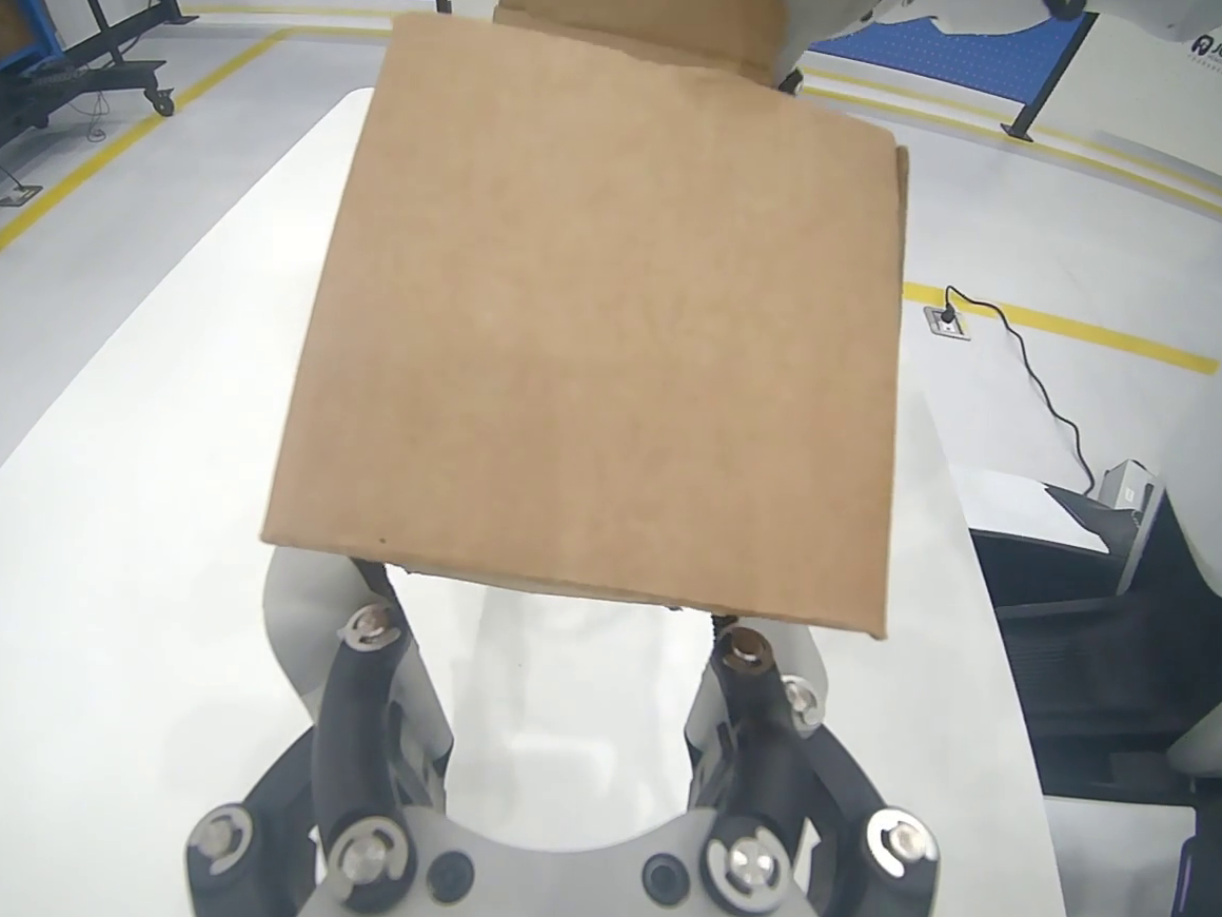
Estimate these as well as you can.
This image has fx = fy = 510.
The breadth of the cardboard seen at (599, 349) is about 9.1 cm.
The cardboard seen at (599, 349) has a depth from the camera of 7.4 cm.
